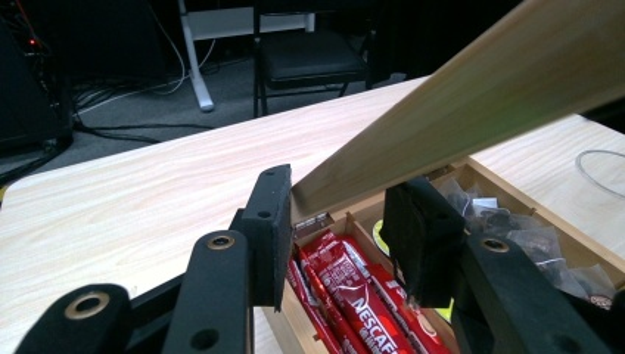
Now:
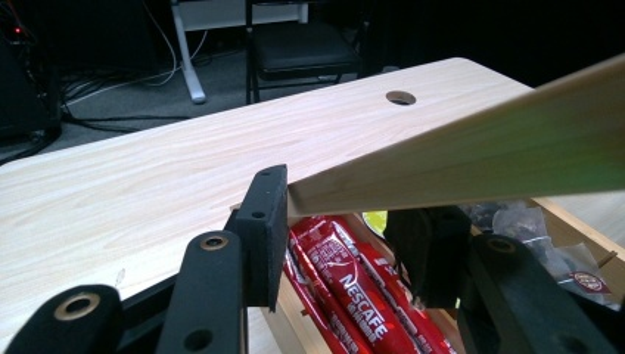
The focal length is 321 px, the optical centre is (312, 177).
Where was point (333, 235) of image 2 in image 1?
[344, 256]
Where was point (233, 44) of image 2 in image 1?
[241, 53]
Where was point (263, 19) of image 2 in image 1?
[270, 28]
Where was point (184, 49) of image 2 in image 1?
[193, 58]
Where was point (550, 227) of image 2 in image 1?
[564, 248]
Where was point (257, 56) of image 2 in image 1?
[264, 66]
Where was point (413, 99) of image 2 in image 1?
hidden
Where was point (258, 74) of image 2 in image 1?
[266, 83]
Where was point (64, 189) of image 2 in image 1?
[77, 204]
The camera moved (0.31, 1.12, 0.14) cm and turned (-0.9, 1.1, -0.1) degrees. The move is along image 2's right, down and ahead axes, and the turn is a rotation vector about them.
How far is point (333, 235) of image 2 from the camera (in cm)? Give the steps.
Match in image 1: (344, 256)
Lens distortion: small
Corrected for the turn = (344, 256) rotated by (0.9, -1.1, 0.1) degrees = (338, 251)
Shift in y = 251 − 235 = 16 px
Pixels from centre = 251 − 177 = 74 px
Depth = (focal length × move down − pixels from centre × move ahead) / shift = (321 × 1.12 − 74 × 0.14) / 16 = (359.52 − 10.36) / 16 = 349.16 / 16 = 21.8 cm
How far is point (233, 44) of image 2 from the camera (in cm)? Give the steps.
Match in image 1: (241, 53)
Lens distortion: small
Corrected for the turn = (241, 53) rotated by (0.9, -1.1, 0.1) degrees = (234, 46)
Shift in y = 46 − 44 = 2 px, too small to triangulate
Depth ≈ 222.9 cm
